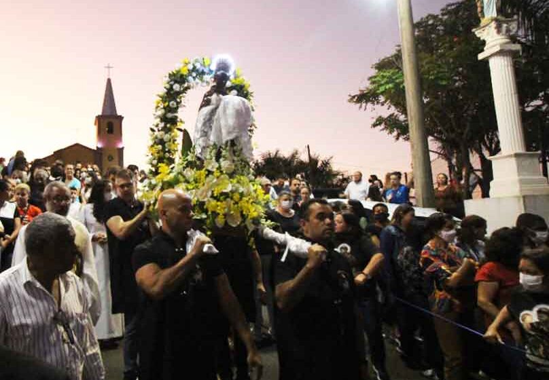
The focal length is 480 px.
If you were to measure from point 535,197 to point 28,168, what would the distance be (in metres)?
13.4

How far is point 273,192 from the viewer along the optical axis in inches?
488

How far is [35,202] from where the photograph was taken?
303 inches

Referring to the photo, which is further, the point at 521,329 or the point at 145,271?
the point at 521,329

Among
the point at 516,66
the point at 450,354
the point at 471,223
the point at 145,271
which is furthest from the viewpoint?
the point at 516,66

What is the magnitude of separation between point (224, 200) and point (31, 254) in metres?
1.88

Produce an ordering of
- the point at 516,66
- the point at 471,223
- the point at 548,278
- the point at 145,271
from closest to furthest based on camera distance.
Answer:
1. the point at 145,271
2. the point at 548,278
3. the point at 471,223
4. the point at 516,66

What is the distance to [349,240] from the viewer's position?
546cm

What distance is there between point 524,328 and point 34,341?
3667 millimetres

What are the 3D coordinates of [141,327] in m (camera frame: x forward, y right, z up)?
(3.05, -0.85, -0.88)

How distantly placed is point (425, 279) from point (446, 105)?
1067 inches

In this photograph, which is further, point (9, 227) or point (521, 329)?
point (9, 227)

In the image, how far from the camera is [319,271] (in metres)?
3.40

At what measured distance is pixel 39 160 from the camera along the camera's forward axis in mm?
9586

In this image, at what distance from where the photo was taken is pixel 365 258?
5320mm

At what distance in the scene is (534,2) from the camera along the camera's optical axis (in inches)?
543

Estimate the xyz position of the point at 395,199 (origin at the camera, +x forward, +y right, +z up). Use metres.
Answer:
(11.34, 2.87, -0.23)

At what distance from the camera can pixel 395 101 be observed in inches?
1138

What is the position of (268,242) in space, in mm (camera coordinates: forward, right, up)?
(5625, -76, -619)

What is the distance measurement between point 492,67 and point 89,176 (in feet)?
37.3

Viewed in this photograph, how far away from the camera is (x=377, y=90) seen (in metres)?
29.5

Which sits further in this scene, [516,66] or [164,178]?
[516,66]

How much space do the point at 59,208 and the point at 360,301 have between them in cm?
318
